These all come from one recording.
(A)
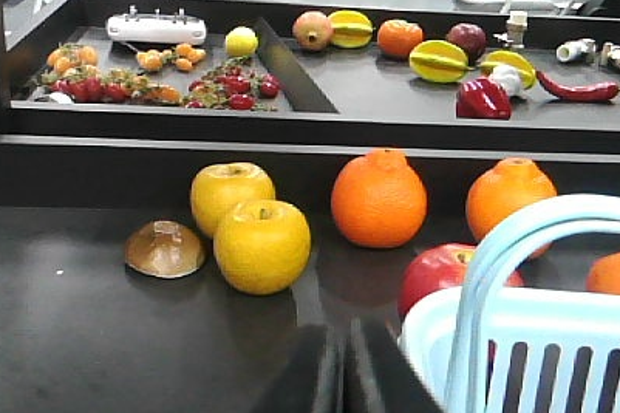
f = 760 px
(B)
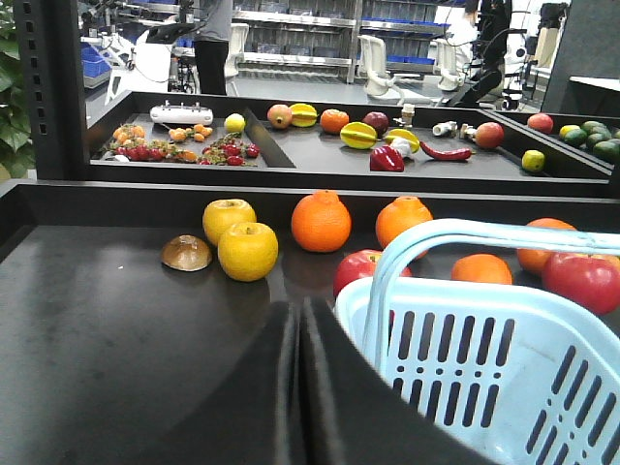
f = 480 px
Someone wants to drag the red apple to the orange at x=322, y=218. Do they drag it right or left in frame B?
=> left
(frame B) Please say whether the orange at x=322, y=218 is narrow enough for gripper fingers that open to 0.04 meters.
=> nope
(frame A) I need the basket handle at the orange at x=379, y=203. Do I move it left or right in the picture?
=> left
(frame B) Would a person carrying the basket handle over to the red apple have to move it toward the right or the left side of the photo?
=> right
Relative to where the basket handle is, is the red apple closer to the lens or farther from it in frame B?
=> farther
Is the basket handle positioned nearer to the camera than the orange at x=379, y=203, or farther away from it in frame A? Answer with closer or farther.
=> closer
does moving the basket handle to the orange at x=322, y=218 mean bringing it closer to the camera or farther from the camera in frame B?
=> farther
